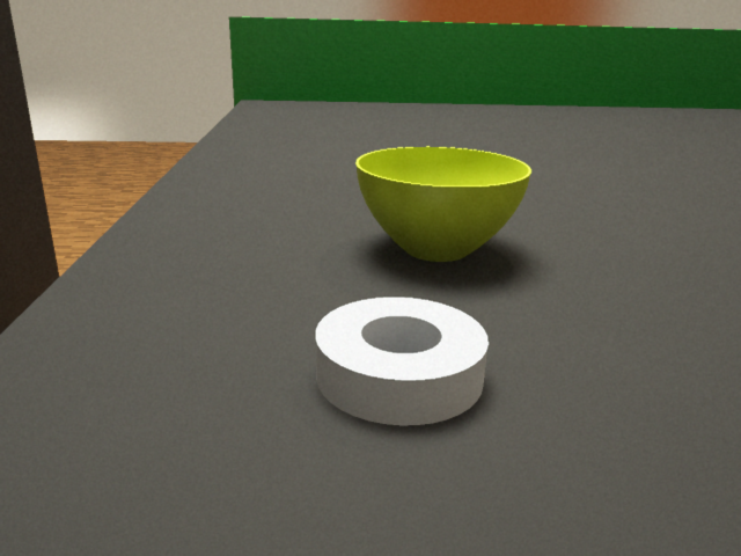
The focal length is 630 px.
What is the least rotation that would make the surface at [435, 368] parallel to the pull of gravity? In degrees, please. 90
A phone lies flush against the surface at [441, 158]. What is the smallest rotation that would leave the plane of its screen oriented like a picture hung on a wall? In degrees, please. 8
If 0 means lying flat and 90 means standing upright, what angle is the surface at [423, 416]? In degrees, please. 90
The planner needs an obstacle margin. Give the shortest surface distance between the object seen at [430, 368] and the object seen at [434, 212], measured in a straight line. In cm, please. 6.9
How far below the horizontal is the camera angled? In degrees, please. 23
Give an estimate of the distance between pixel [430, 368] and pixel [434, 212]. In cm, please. 12.6
